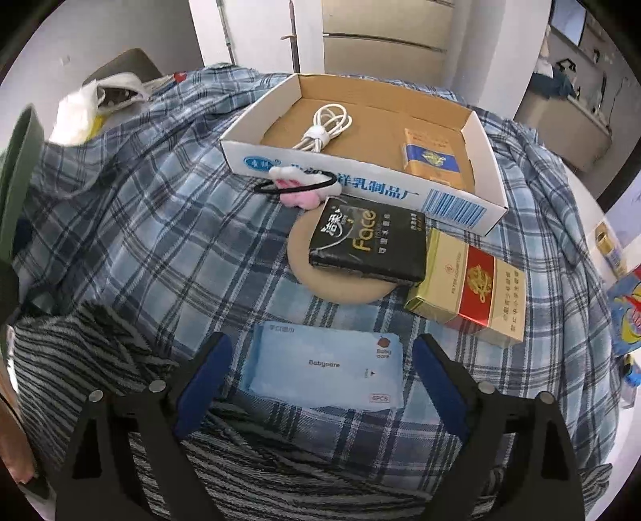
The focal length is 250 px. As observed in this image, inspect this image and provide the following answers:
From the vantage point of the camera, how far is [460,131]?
25.3 centimetres

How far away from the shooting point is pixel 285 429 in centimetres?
12.1

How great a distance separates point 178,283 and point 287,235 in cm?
9.2

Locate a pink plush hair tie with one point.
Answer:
(297, 188)

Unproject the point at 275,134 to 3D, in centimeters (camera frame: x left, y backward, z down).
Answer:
(5.0, -24.3, -14.8)

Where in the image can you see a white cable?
[327,126]

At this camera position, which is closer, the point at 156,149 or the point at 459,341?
the point at 459,341

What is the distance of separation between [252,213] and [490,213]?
0.621ft

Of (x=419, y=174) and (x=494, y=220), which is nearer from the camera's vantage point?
(x=494, y=220)

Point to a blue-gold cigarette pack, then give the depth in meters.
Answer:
(431,156), 0.197 meters

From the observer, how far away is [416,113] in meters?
0.257

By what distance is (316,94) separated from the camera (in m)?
0.277

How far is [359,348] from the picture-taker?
0.144 m

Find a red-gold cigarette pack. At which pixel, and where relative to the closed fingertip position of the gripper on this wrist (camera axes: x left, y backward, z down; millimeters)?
(469, 289), offset (-93, -5, -23)

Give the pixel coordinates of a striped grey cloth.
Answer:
(100, 353)

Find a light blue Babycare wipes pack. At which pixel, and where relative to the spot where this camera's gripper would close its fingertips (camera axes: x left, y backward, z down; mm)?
(325, 369), offset (-2, -10, 24)

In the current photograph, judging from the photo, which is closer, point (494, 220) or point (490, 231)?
point (494, 220)

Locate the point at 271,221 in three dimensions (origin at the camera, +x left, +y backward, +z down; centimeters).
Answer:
(3.8, -18.8, -3.6)

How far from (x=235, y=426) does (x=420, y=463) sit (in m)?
0.114

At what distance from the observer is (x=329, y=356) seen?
14.2cm

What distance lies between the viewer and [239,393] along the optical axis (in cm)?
13.1

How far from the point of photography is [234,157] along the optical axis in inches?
7.47

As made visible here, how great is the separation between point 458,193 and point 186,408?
0.196m
